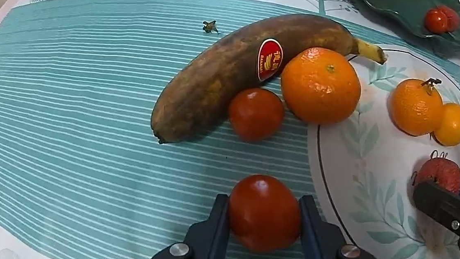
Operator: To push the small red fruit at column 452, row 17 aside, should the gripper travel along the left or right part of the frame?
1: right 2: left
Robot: 1: right
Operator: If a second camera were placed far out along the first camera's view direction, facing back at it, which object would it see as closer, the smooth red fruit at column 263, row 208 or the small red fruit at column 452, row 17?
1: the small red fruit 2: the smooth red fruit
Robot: 1: the small red fruit
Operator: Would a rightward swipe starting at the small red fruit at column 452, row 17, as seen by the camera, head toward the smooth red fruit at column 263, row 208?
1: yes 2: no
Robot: 2: no
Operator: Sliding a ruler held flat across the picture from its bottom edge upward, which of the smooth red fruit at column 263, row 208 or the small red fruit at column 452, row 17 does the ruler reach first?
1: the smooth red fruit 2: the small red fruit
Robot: 1: the smooth red fruit
